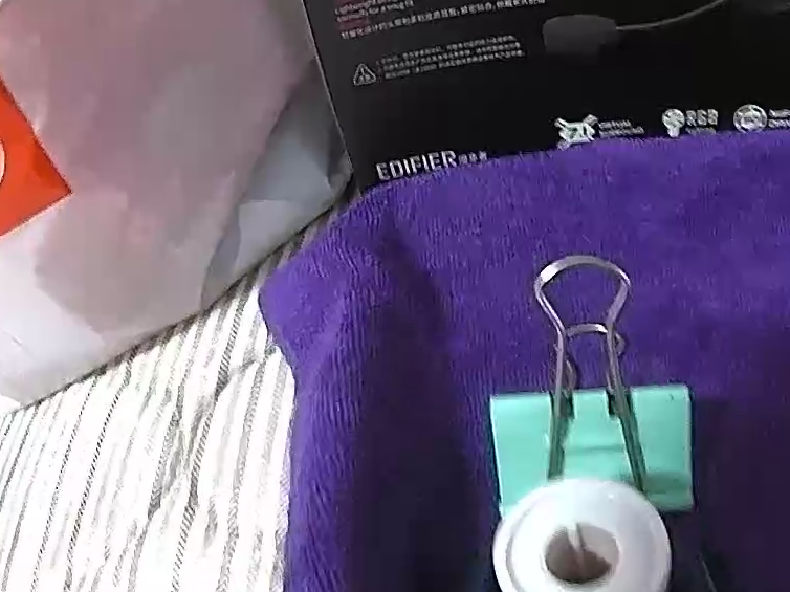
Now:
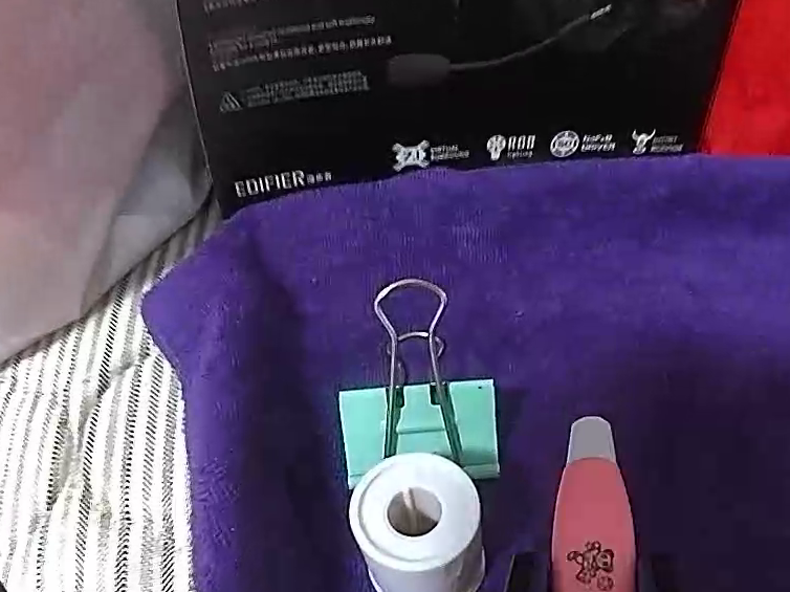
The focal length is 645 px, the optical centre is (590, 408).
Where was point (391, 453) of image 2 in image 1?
[555, 476]
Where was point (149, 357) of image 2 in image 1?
[274, 354]
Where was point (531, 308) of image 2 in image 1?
[725, 302]
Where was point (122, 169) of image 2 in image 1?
[244, 150]
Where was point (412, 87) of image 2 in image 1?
[572, 53]
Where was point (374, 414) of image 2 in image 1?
[535, 426]
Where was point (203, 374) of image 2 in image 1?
[322, 371]
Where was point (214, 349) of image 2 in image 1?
[336, 342]
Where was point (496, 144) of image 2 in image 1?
[673, 119]
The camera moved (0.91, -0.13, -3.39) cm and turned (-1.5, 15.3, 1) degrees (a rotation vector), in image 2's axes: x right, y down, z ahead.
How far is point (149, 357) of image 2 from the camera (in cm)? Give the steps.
Same point in image 1: (274, 354)
Lens distortion: too large to triangulate
Estimated depth ~ 18.5 cm
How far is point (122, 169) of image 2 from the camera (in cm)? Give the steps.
Same point in image 1: (244, 150)
Lens distortion: too large to triangulate
Estimated depth ~ 17.2 cm
